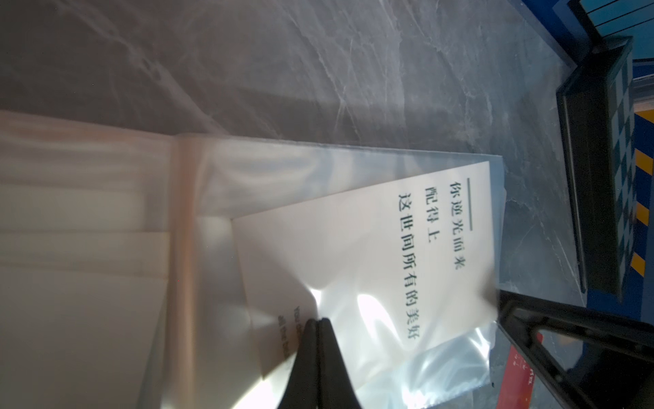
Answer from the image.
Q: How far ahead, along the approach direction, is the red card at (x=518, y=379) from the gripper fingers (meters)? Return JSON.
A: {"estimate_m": 0.082}
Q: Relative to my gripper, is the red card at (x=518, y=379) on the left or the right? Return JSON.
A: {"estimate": "right"}
